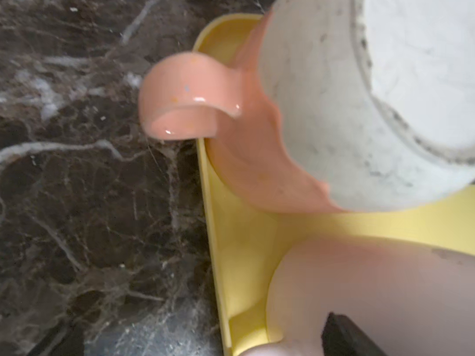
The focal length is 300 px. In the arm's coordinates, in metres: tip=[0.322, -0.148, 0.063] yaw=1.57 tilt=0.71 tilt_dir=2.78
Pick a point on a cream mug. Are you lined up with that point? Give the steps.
Cream mug: pixel (361, 109)
Going straight down, the gripper lands at: (168, 300)
Offset right in the image ≈ 0.031 m
Offset up in the image ≈ 0.061 m
Image right, in the arm's axes = (cos(yaw), sin(yaw)) = (cos(1.57), sin(1.57)) = (0.001, 1.000)
Image up, in the arm's axes = (-sin(yaw), cos(yaw)) = (-1.000, 0.001)
Move = offset right * image right + offset up * image up = 0.031 * (0.001, 1.000) + 0.061 * (-1.000, 0.001) = (-0.061, 0.031) m
New position = tip + move = (0.322, -0.148) + (-0.061, 0.031) = (0.261, -0.117) m
Length of the move = sqrt((-0.061)^2 + 0.031^2) = 0.068 m
Lined up (within 0.02 m)? 0.068 >= 0.02, so no
